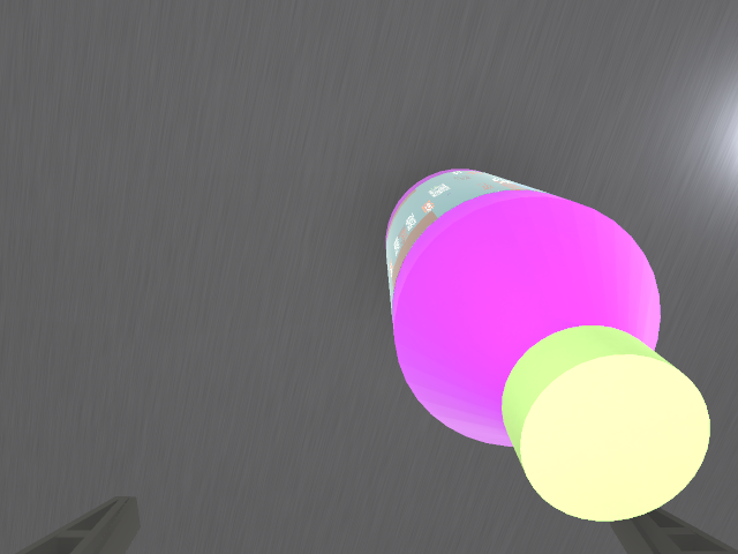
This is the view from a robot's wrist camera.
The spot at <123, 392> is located 20.0 centimeters from the end effector's fingertips.
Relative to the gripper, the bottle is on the right.
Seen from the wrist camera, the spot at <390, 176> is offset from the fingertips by 0.8 centimeters to the right.
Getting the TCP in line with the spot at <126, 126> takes 11.0 centimeters to the left and 8.2 centimeters up.
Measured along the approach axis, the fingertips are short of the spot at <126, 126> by 14.8 centimeters.
